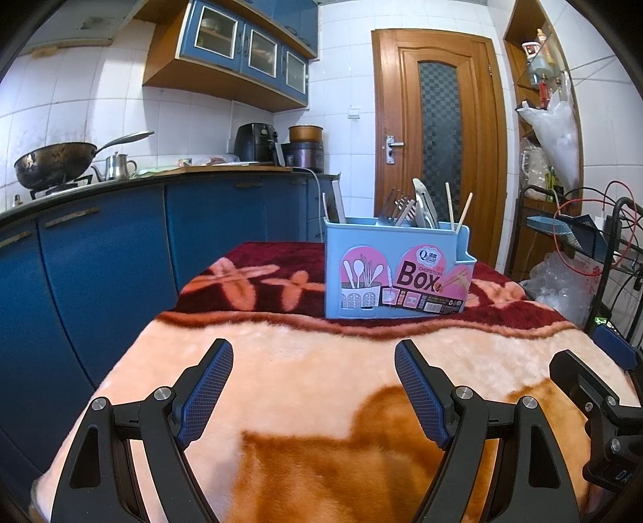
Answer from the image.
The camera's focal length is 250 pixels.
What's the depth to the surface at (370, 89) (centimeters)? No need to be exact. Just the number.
128
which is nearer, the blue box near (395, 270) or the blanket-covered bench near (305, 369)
blanket-covered bench
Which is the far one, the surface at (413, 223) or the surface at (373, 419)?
surface at (413, 223)
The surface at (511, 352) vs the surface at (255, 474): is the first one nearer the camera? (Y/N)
N
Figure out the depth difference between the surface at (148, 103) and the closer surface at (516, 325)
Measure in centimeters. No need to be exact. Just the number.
52
